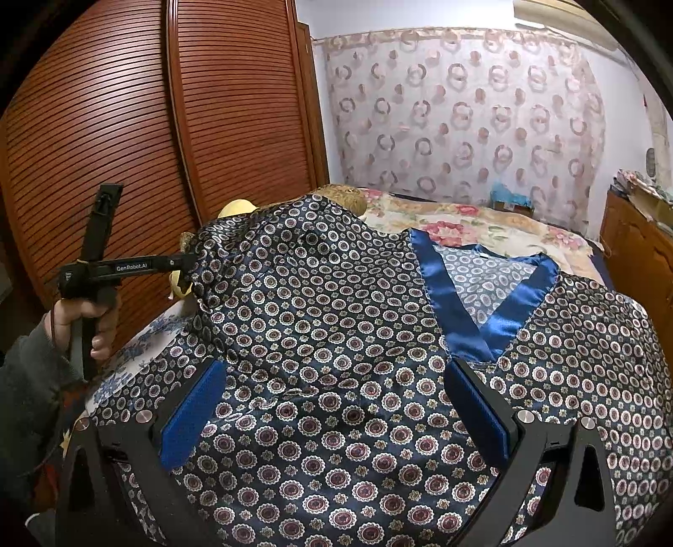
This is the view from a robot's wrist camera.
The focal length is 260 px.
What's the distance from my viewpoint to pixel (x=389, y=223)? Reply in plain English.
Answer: 115.8 cm or so.
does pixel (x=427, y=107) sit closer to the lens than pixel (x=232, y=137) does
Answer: No.
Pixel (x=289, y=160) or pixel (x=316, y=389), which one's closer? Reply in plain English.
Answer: Pixel (x=316, y=389), I think.
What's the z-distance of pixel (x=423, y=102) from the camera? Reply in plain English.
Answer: It's 153.8 cm away.
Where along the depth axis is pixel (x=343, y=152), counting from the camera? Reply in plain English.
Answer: 213.4 cm from the camera.
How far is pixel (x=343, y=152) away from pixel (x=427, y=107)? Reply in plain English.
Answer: Best guess: 86.8 cm.
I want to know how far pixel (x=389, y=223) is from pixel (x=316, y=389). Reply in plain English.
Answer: Roughly 106.4 cm.
